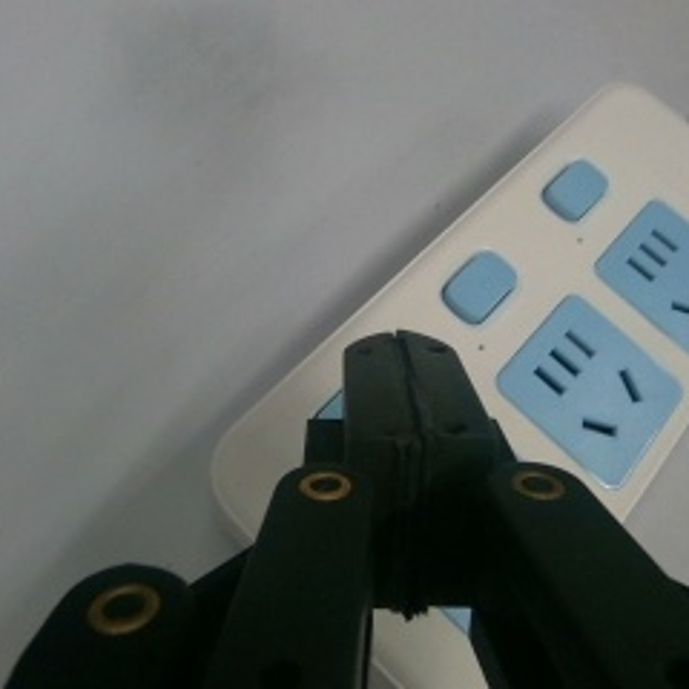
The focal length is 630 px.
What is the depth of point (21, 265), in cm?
15.9
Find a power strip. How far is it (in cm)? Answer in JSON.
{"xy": [595, 282], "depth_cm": 15.0}
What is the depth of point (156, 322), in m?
0.159
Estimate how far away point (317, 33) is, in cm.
20.7
